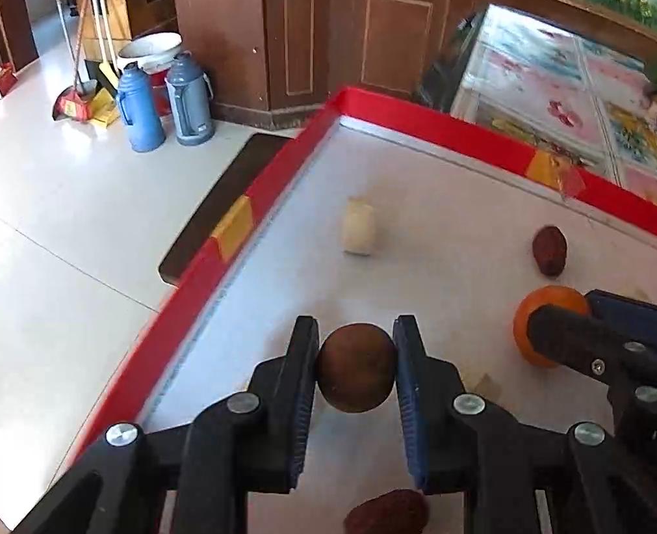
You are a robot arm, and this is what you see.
Q: If I'm looking through this camera, how far away is the point at (83, 80)?
1. 65.2 in 2. 31.0 in
A: 1
Q: distance from camera to the point at (340, 471)?
1. 9.1 in 2. 5.0 in 3. 16.6 in 4. 30.4 in
A: 2
Q: For this photo, is the point at (411, 248) or the round brown fruit at pixel (357, 367) closer to the camera?
1. the point at (411, 248) 2. the round brown fruit at pixel (357, 367)
A: 2
Q: How far away from the viewer does the point at (160, 187) sit?
1. 28.0 in 2. 52.6 in
A: 2
Q: Depth reading at the point at (234, 391)?
1. 2.5 in 2. 3.8 in 3. 5.6 in 4. 8.2 in
A: 3
Q: Give the 3D distance separating the point at (412, 235) and the round brown fruit at pixel (357, 367).
1. 4.0 in 2. 2.3 in
A: 1
Q: Report the point-to-point distance between the point at (234, 391) and the point at (160, 187).
1. 53.7 in 2. 86.8 in 3. 226.3 in 4. 140.1 in
A: 1
